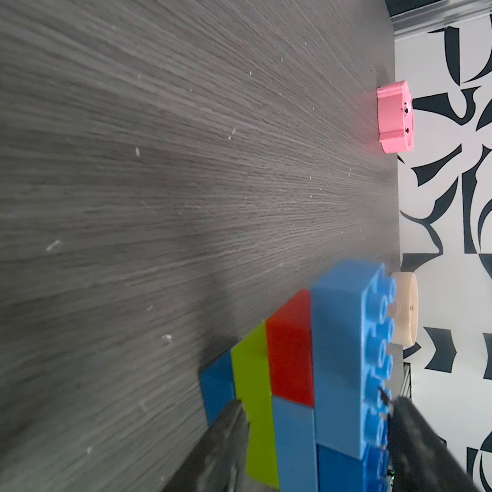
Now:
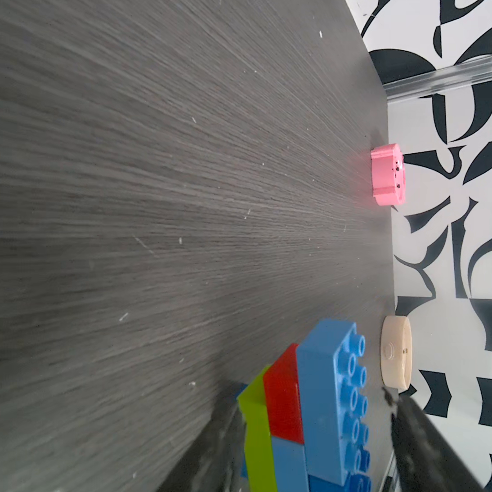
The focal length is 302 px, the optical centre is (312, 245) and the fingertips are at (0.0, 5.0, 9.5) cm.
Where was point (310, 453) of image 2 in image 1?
[321, 419]
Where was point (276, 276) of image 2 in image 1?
[271, 216]
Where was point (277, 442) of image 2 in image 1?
[279, 404]
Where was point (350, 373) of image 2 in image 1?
[381, 321]
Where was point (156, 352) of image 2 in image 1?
[110, 296]
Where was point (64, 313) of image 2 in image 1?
out of view
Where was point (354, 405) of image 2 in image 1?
[381, 362]
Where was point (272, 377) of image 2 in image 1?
[278, 325]
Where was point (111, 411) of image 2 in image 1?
[45, 371]
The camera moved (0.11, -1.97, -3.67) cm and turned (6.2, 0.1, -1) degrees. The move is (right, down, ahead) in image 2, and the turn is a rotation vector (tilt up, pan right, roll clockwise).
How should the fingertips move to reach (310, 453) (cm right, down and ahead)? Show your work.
Match in image 1: (321, 419)
Lens distortion: small, but non-square pixels can throw off triangulation
Estimated depth: about 13.9 cm
Right of the camera: about -0.1 cm
Down from the camera: about 9.0 cm
From the fingertips = (right, down, depth) - fingertips = (-0.1, 9.0, 13.9) - (0.0, 5.0, 9.5) = (-0.1, 4.0, 4.4) cm
Is that point where the fingertips would close? no
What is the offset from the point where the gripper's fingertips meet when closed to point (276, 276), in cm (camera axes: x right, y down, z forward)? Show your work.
Match in image 1: (271, 216)
Lens distortion: small, but non-square pixels can throw off triangulation
Estimated depth: about 23.7 cm
Right of the camera = (x - centre x) * depth / focal length = (276 - 312) * 23.7 / 302 = -2.8 cm
Down from the camera = (y - centre y) * depth / focal length = (276 - 245) * 23.7 / 302 = 2.4 cm
From the fingertips = (right, down, depth) - fingertips = (-2.8, 2.4, 23.7) - (0.0, 5.0, 9.5) = (-2.8, -2.6, 14.2) cm
Is that point where the fingertips would close? no
